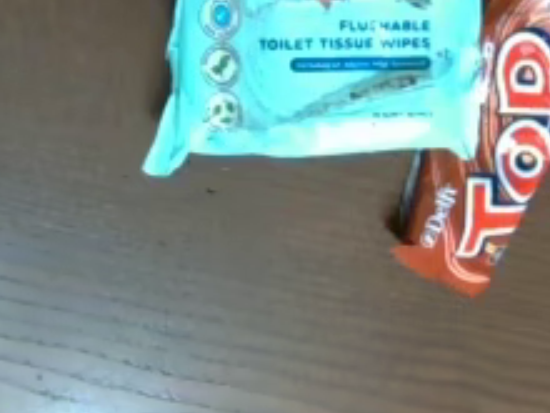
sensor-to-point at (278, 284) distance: 0.318 metres
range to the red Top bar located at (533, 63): 0.295 metres
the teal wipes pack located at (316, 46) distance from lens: 0.274 metres
